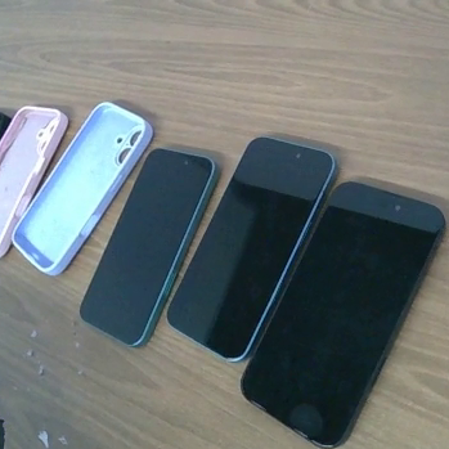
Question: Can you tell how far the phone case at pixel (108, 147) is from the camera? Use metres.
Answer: ~0.433 m.

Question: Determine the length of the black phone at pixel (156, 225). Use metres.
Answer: ~0.145 m.

